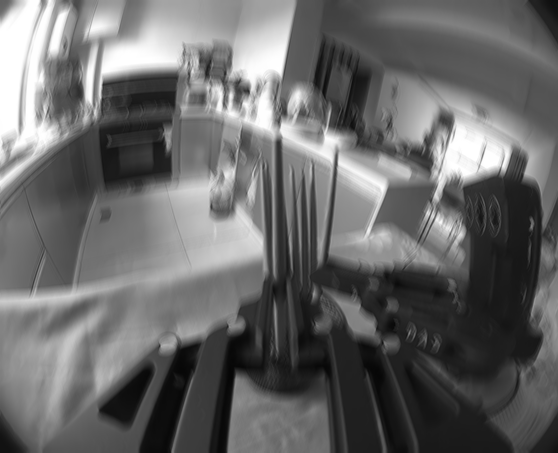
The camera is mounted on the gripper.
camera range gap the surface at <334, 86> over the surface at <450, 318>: 9.8 ft
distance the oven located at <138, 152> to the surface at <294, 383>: 7.3 ft
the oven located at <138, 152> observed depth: 5.6 ft
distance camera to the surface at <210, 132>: 6.7 ft
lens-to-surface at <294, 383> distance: 0.7 ft
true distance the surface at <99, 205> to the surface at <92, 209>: 0.4 ft
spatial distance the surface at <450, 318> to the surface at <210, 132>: 7.6 ft
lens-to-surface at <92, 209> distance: 4.8 ft
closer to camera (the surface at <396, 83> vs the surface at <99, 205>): the surface at <99, 205>
